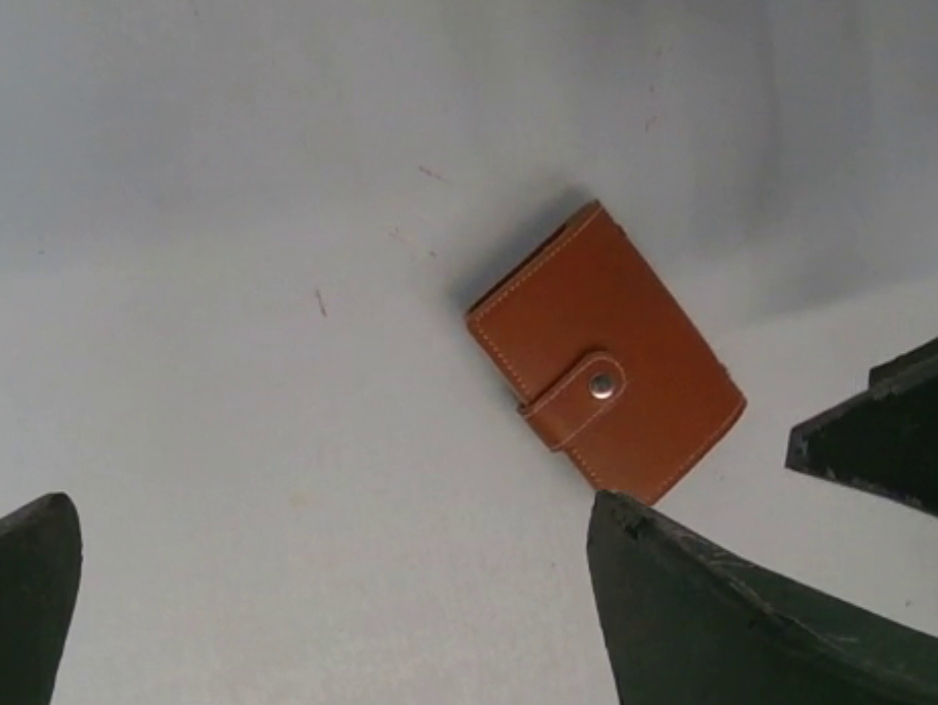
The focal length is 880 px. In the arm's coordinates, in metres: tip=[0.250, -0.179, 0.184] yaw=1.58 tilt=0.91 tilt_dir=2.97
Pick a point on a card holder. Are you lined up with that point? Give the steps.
Card holder: pixel (606, 354)
Going straight down, the gripper lands at: (225, 463)
Error right in the picture ≈ 0.142 m
Error up in the picture ≈ 0.041 m
Picture right, in the arm's axes = (cos(yaw), sin(yaw)) = (cos(1.58), sin(1.58)) = (-0.009, 1.000)
Picture up, in the arm's axes = (-sin(yaw), cos(yaw)) = (-1.000, -0.009)
Move = error right × picture right + error up × picture up = 0.142 × (-0.009, 1.000) + 0.041 × (-1.000, -0.009) = (-0.042, 0.142) m
New position = tip + move = (0.250, -0.179) + (-0.042, 0.142) = (0.208, -0.037) m
Distance to move = √((-0.042)² + 0.142²) = 0.148 m
Lined up (within 0.02 m)? 0.148 ≥ 0.02, so no
